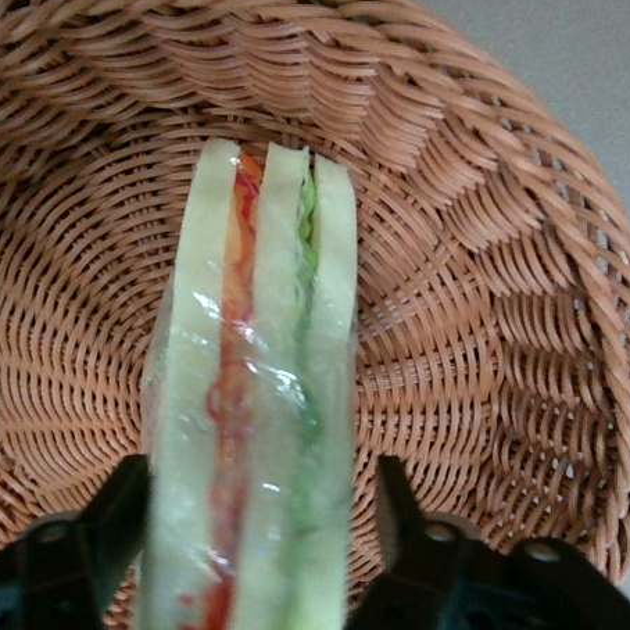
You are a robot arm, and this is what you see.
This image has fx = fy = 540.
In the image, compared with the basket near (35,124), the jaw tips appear lower.
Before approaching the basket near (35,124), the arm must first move 7.8 centimetres left and 10.8 centimetres up.
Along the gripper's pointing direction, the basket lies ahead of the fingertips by 3.4 centimetres.
